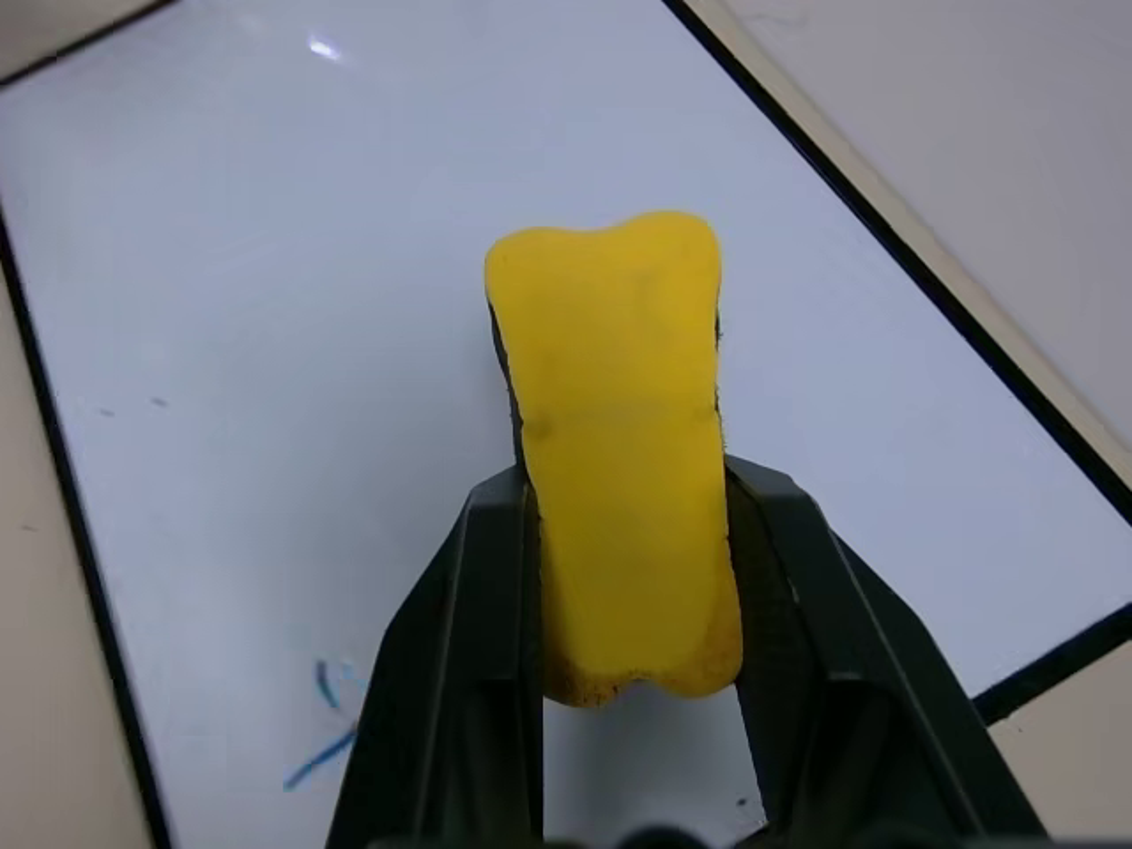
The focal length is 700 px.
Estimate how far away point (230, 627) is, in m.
0.161
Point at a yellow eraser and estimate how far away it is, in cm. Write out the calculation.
Location: (604, 310)
Edges: (598, 230), (654, 680)
Size in the image = √((654 − 598)² + (680 − 230)²) = 453 px
Physical size ≈ 6.1 cm
Distance from the camera = focal length × physical size / size in the image = 700 × 6.1 / 453 = 9.4 cm
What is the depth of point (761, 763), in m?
0.078
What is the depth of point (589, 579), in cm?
8.4
